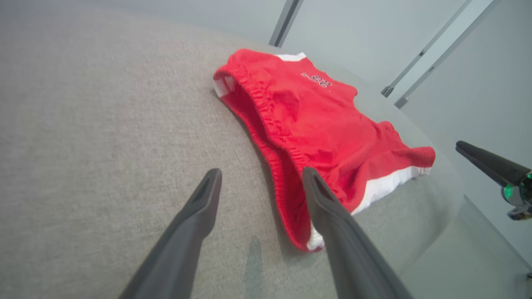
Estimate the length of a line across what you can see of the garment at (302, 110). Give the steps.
Physical size ≈ 23.9 cm
Edges: (263, 53), (368, 205)
Apparent size = √((368 − 263)² + (205 − 53)²) = 185 px
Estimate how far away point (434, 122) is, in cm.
109.5
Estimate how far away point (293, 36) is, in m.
0.803
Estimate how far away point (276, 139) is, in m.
0.186
